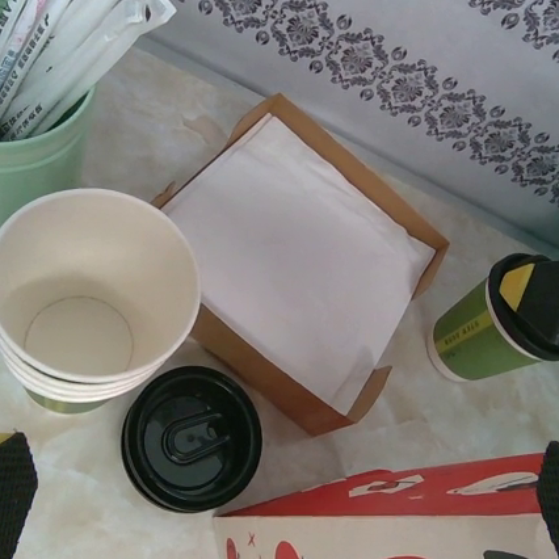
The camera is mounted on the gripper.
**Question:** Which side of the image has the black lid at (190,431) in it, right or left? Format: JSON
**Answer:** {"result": "left"}

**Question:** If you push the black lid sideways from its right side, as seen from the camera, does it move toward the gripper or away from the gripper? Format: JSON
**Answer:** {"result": "away from the gripper"}

